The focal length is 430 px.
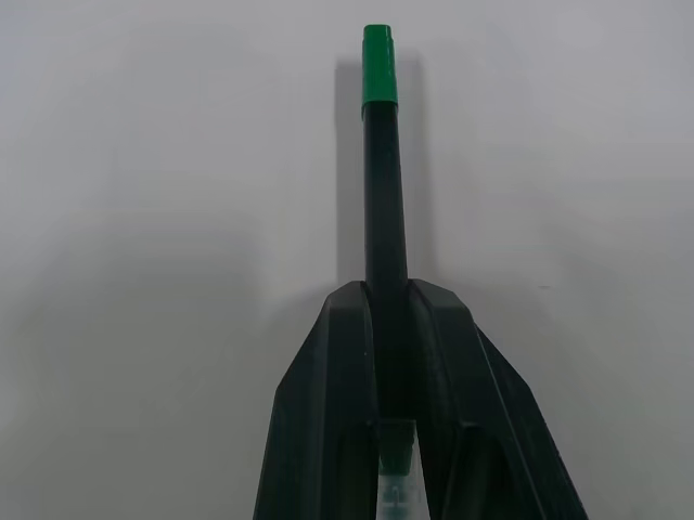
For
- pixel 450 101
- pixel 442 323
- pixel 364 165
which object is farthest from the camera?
pixel 450 101

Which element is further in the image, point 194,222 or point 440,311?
point 194,222

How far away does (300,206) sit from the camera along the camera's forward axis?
119 millimetres

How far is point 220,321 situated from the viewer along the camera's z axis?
0.11 meters

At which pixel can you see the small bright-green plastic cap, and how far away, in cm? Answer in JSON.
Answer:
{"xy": [378, 68], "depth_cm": 11.0}

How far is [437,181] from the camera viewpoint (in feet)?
0.39

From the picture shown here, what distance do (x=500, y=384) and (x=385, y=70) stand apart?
82 mm

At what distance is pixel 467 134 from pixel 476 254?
0.126ft

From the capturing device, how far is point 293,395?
0.211 ft

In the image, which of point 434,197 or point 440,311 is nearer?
point 440,311

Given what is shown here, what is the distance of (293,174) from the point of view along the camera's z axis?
0.12 metres

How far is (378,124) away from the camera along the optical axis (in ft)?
0.34

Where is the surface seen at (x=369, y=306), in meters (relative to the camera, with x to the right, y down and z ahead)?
(0.004, 0.009, 0.082)

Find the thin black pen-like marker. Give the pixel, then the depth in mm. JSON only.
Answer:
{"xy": [385, 233], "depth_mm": 94}

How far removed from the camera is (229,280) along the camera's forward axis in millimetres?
111

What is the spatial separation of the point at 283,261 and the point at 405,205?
0.04 meters

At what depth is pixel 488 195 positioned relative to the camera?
119 mm

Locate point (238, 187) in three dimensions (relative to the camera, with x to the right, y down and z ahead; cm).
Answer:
(-3.1, -2.1, 12.2)

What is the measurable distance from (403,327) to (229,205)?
0.06 metres
